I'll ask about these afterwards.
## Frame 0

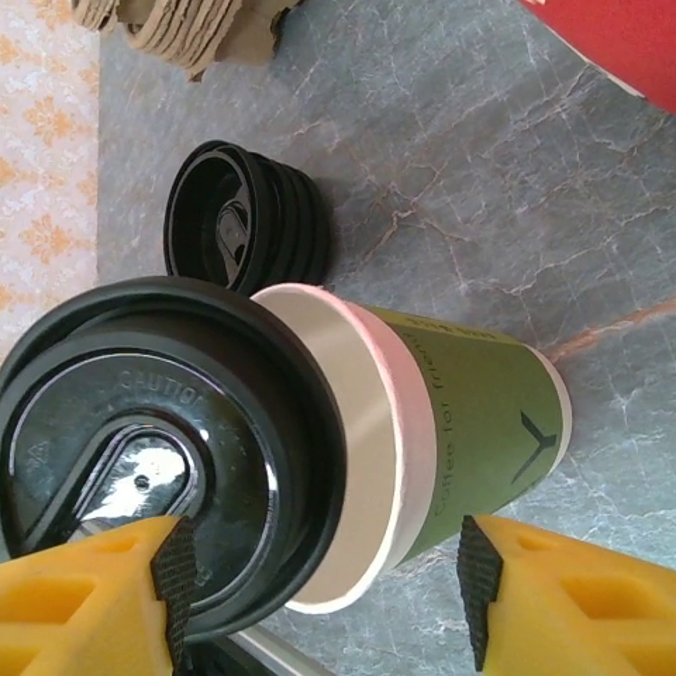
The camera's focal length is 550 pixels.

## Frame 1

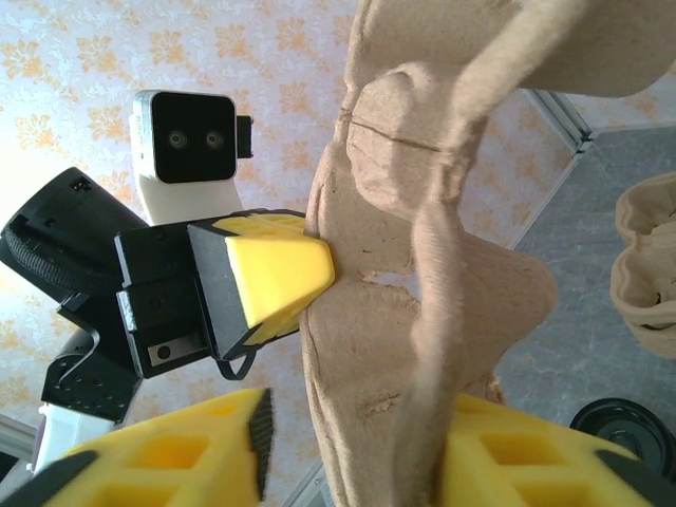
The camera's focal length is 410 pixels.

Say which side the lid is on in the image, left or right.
right
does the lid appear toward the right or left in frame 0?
left
